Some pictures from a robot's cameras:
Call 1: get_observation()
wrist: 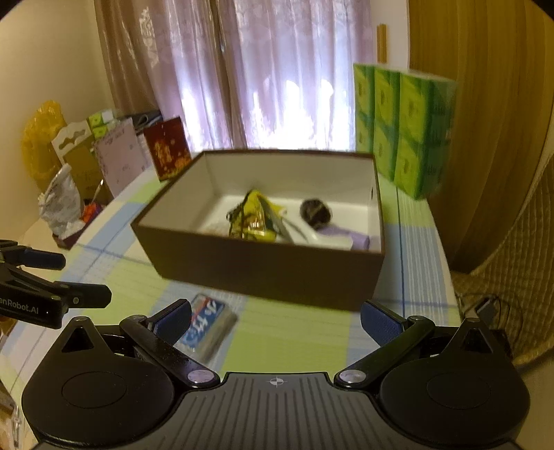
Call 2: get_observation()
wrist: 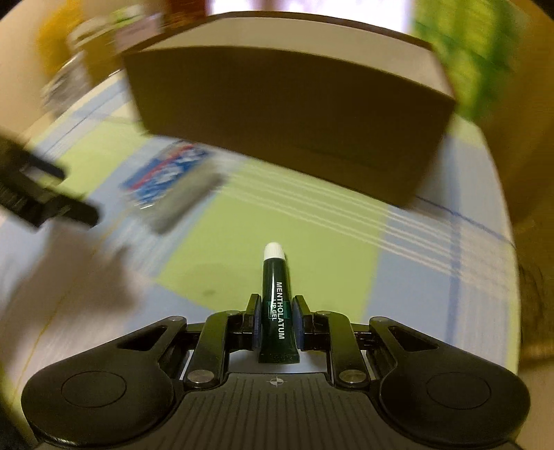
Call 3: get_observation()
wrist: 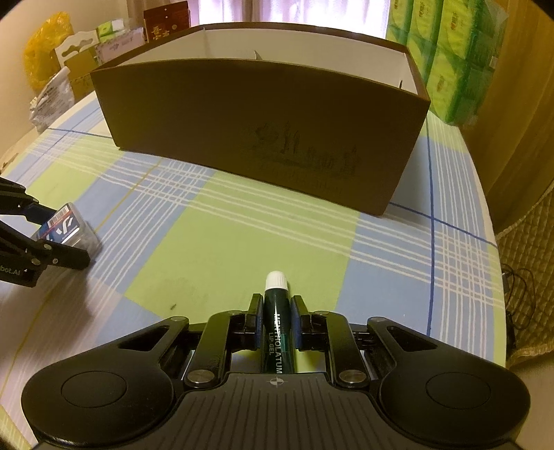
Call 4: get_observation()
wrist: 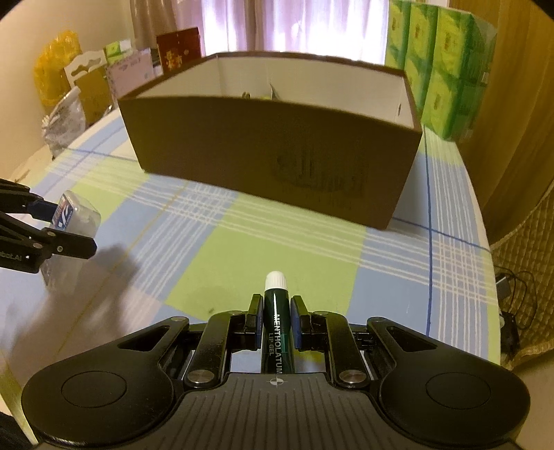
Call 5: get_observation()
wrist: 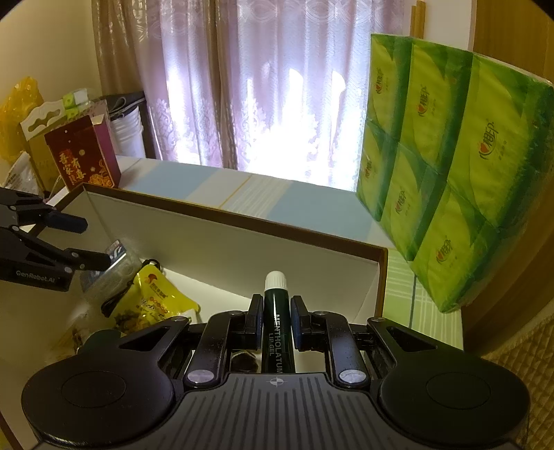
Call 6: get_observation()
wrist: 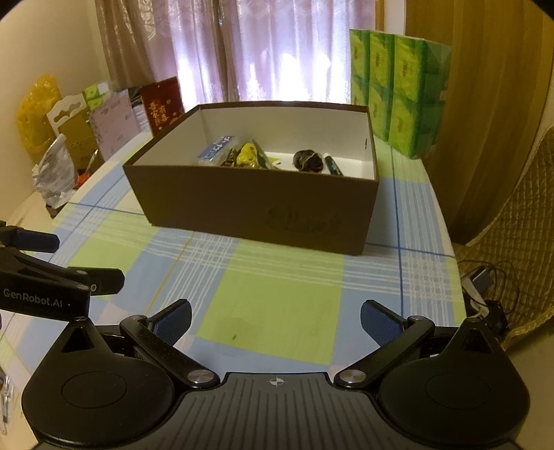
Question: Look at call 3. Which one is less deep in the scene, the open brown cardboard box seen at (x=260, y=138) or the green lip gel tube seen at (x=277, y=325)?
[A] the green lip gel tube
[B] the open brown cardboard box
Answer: [A]

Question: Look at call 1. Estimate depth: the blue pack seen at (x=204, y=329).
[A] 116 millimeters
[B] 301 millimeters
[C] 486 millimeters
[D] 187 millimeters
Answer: [B]

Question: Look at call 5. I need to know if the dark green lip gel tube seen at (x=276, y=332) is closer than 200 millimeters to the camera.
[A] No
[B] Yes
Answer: [B]

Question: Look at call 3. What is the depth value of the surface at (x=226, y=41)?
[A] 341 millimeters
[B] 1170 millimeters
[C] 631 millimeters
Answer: [A]

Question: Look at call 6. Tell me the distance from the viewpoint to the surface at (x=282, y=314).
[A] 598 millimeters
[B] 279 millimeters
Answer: [B]

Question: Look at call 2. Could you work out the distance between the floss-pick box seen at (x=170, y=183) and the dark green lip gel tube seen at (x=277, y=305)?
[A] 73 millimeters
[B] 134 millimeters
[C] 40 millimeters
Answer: [B]

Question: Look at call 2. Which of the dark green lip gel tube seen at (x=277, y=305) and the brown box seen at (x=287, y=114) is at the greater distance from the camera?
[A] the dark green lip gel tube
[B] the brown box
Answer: [B]

